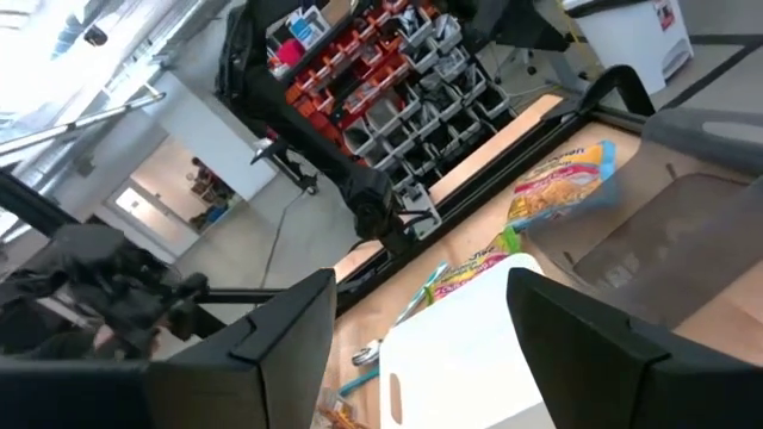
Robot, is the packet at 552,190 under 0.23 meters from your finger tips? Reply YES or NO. NO
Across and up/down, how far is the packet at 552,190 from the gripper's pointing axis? right: 0.195 meters; down: 0.077 meters
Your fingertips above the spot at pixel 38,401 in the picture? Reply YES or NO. YES
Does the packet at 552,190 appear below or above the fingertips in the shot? above
